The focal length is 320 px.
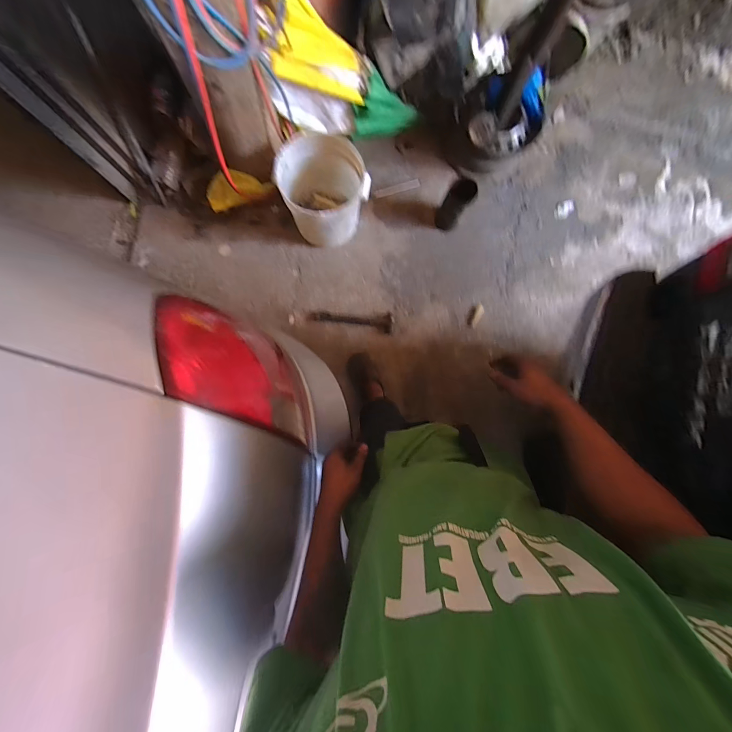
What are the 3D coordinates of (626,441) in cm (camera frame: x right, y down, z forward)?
(53.8, 15.7, 65.7)

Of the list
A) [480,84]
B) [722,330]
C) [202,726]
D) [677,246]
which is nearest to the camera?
[202,726]

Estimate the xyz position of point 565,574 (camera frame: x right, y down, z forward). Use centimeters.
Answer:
(15.1, 15.7, 24.0)

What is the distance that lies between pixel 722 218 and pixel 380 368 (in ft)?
5.953

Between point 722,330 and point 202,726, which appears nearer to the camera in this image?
point 202,726

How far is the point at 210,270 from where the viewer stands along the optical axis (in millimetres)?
1408

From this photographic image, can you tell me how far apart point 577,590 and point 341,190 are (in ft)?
5.228

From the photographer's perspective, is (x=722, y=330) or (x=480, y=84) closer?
(x=722, y=330)

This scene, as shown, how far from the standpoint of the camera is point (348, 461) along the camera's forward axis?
524 mm

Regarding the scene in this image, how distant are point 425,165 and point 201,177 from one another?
0.994 m

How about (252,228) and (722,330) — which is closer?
(722,330)

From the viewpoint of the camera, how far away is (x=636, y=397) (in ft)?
2.103

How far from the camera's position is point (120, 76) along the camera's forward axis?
1.066m

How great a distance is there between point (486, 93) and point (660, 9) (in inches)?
41.75

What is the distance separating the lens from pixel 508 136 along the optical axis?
4.390 ft

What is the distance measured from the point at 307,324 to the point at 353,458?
97.9 cm

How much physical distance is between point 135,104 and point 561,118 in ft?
5.951

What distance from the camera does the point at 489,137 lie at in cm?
131.4

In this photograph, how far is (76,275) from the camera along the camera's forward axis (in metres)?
0.474

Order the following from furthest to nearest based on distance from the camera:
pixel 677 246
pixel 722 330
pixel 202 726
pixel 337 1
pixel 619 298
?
pixel 677 246
pixel 337 1
pixel 619 298
pixel 722 330
pixel 202 726

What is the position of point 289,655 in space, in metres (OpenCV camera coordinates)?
(-0.084, 0.316, 0.347)

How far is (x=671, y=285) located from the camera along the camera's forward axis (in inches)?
26.71

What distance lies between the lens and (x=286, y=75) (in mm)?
1149
